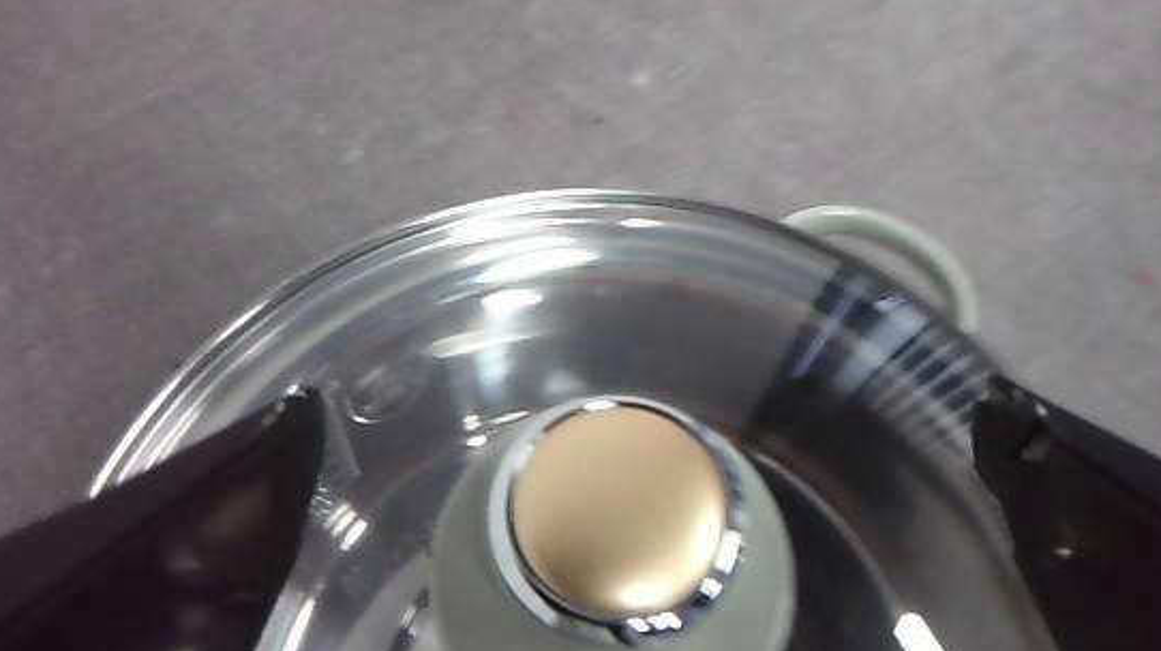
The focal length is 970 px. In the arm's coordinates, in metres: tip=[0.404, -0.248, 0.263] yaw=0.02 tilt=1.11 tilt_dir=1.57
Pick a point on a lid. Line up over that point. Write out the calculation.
Lid: pixel (755, 343)
Going straight down, the gripper lands at: (640, 565)
Error right in the image ≈ 0.035 m
Error up in the image ≈ 0.098 m
Image right, in the arm's axes = (cos(yaw), sin(yaw)) = (cos(0.02), sin(0.02)) = (1.000, 0.020)
Image up, in the arm's axes = (-sin(yaw), cos(yaw)) = (-0.020, 1.000)
Move = error right · image right + error up · image up = 0.035 · (1.000, 0.020) + 0.098 · (-0.020, 1.000) = (0.033, 0.099) m
Target = tip + move = (0.404, -0.248) + (0.033, 0.099) = (0.437, -0.149) m
Distance to move = √(0.033² + 0.099²) = 0.104 m
Lined up before moving (within 0.02 m)? 0.104 ≥ 0.02, so no
